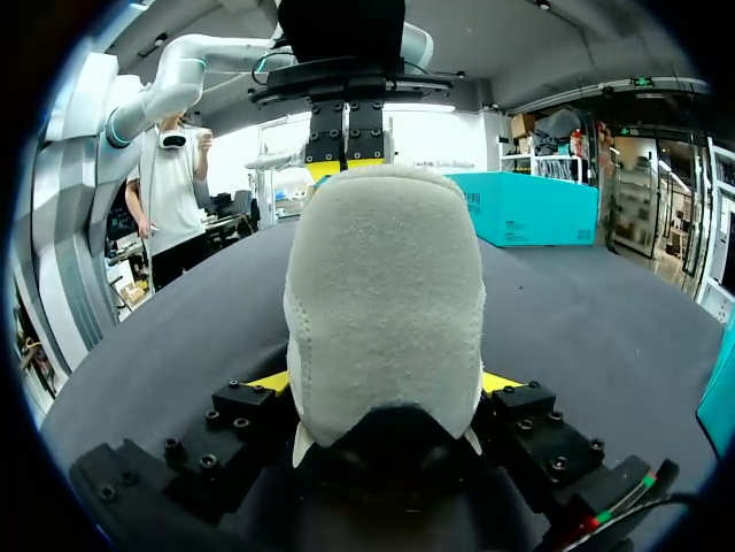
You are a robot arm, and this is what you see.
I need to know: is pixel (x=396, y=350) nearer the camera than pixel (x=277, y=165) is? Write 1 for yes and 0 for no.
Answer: 1
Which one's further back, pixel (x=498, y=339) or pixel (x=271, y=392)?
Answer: pixel (x=498, y=339)
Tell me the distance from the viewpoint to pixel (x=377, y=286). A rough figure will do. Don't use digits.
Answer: six centimetres
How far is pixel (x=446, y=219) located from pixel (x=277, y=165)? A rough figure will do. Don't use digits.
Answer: two hundred seven centimetres
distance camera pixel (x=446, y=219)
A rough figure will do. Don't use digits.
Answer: six centimetres
